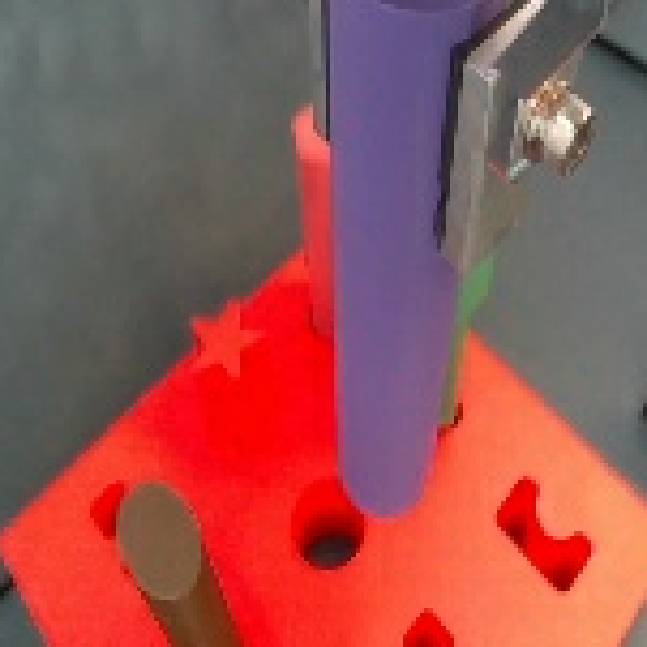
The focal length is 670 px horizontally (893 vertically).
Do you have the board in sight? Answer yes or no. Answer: Yes.
